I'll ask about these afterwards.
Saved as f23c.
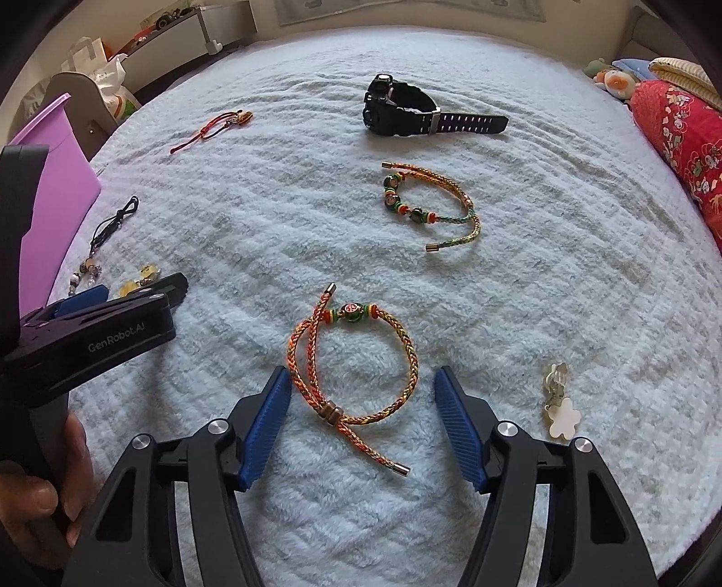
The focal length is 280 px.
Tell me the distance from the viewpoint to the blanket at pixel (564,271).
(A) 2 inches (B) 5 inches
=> B
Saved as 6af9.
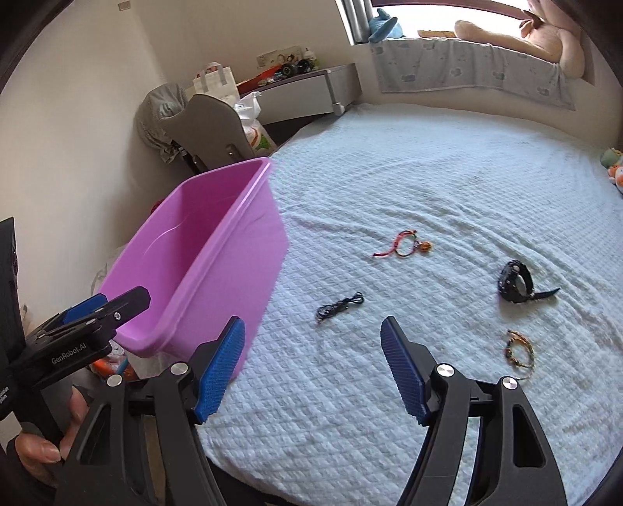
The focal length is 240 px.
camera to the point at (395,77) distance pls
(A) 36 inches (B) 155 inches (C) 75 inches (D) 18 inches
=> A
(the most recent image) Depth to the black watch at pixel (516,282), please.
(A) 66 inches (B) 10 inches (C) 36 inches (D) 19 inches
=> B
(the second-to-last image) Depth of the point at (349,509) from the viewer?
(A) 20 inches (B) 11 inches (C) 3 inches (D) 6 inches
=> C
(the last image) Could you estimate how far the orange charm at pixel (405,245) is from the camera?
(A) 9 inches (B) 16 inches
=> B
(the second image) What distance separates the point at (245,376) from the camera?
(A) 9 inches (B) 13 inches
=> B
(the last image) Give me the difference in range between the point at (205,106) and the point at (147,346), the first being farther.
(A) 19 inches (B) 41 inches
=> A
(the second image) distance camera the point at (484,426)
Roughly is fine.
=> 2 inches
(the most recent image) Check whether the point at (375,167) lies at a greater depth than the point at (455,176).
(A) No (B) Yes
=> B
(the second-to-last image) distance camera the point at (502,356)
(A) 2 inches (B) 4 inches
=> B
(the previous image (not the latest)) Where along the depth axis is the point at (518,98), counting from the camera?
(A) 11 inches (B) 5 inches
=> A
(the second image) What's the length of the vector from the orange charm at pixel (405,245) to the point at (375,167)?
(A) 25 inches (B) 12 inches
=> B
